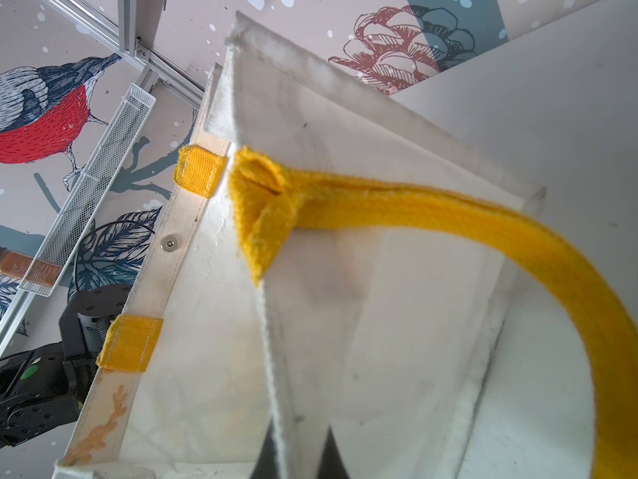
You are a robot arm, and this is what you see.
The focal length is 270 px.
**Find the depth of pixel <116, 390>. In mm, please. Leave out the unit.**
183

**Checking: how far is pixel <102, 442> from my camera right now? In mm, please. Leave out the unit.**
175

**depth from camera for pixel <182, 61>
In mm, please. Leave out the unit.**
656

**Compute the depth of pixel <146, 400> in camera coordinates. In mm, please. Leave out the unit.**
194

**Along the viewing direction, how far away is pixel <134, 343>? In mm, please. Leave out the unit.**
191

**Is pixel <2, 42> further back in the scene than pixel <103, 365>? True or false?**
true

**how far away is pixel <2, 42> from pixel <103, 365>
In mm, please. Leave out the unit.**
787

